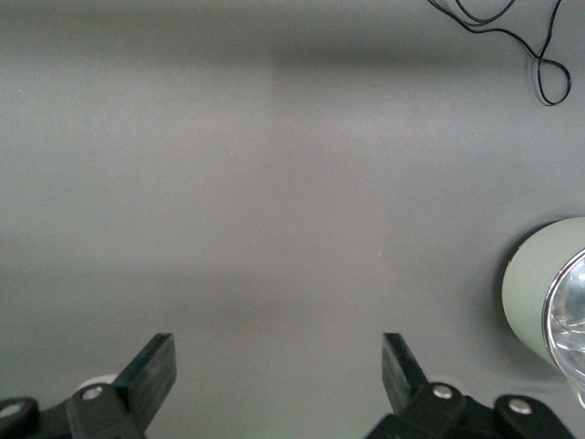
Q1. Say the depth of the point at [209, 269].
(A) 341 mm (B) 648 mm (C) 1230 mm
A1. B

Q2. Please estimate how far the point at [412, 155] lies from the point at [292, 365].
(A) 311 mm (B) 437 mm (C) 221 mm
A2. B

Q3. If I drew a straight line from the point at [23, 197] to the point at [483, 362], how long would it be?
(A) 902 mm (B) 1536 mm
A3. A

